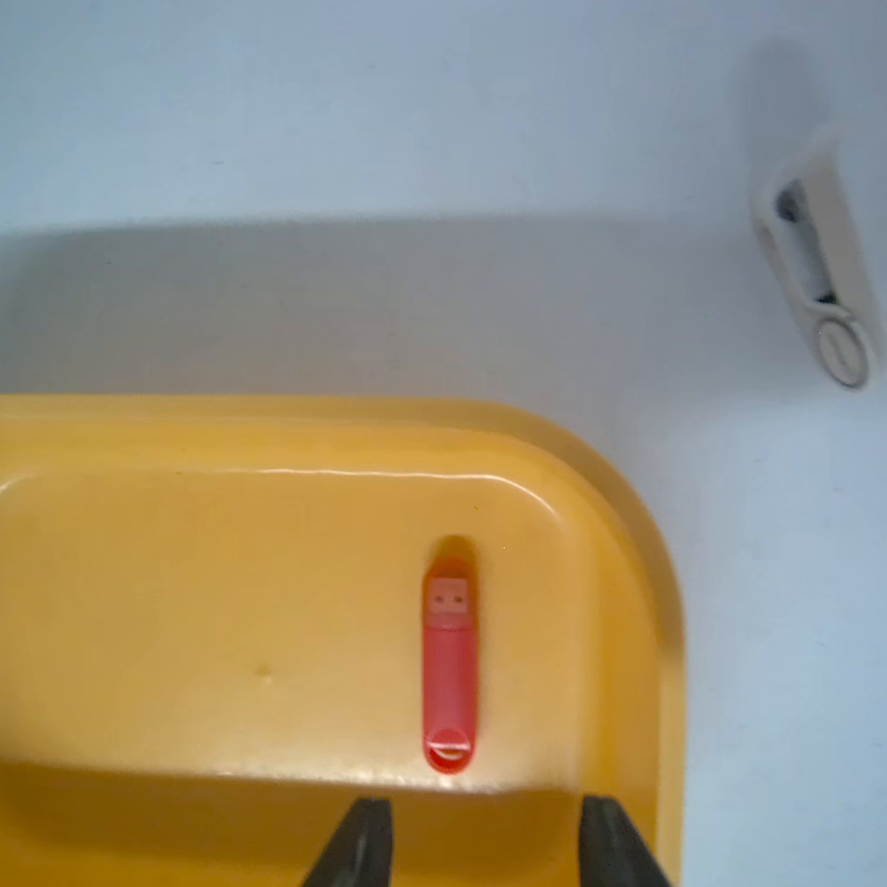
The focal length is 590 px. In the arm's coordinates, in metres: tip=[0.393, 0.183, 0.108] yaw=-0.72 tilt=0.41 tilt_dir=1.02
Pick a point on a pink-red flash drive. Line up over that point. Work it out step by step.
Pink-red flash drive: pixel (450, 665)
Where the gripper would land: (494, 645)
Error right in the image ≈ -0.013 m
Error up in the image ≈ -0.003 m
Image right, in the arm's axes = (cos(yaw), sin(yaw)) = (cos(-0.72), sin(-0.72)) = (0.752, -0.659)
Image up, in the arm's axes = (-sin(yaw), cos(yaw)) = (0.659, 0.752)
Move = error right × image right + error up × image up = -0.013 × (0.752, -0.659) + (-0.003) × (0.659, 0.752) = (-0.012, 0.006) m
Goal = tip + move = (0.393, 0.183) + (-0.012, 0.006) = (0.381, 0.189) m
Distance to move = √((-0.012)² + 0.006²) = 0.013 m
Already lined up (within 0.02 m)? 0.013 < 0.02, so yes
